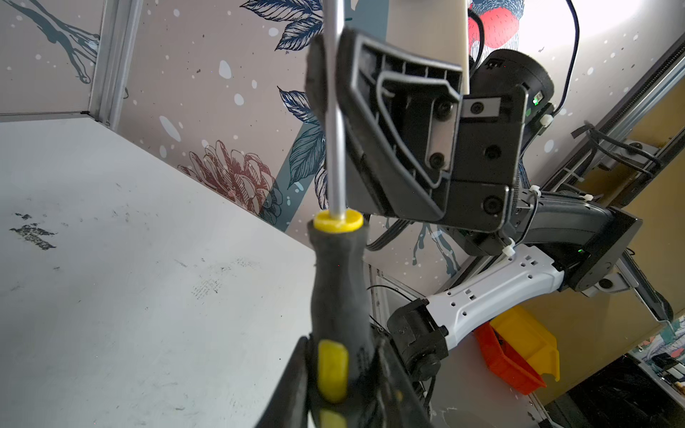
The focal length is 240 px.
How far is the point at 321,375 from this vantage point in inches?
2.80

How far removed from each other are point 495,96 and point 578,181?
25.01 inches

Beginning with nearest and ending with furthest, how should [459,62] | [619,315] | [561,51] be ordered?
[459,62], [561,51], [619,315]

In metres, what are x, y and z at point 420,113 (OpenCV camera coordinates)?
(0.035, -0.039, 0.105)

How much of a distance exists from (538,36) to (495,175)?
0.573 meters

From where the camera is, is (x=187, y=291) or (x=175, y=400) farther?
(x=187, y=291)

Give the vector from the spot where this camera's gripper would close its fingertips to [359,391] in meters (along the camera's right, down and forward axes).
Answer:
(0.006, 0.000, -0.023)

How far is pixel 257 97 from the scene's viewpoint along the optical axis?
556mm

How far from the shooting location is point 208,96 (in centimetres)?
56.3

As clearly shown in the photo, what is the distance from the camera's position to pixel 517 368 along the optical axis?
23.91 inches

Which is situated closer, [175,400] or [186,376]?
[175,400]

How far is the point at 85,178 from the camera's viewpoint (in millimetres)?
402

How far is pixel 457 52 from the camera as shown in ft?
0.406

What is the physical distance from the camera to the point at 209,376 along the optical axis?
0.288m

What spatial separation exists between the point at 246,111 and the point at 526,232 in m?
0.579

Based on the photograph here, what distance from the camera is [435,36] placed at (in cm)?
12.5

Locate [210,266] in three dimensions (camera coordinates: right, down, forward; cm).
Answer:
(-22.1, 9.2, 40.8)

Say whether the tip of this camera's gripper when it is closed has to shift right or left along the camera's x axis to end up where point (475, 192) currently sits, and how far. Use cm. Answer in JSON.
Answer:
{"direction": "right", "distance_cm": 6.1}

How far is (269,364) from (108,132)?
571 mm

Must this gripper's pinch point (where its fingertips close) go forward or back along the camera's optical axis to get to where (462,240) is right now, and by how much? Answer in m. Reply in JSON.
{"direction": "forward", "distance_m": 0.126}

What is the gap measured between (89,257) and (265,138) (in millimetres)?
383

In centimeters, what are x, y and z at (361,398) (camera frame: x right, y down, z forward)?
(0.6, 5.3, 7.1)

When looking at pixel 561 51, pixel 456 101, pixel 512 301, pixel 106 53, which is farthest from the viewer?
pixel 106 53

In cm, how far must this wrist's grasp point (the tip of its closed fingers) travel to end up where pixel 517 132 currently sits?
11.8

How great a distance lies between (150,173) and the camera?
499 millimetres

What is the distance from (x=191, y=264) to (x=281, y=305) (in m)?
0.162
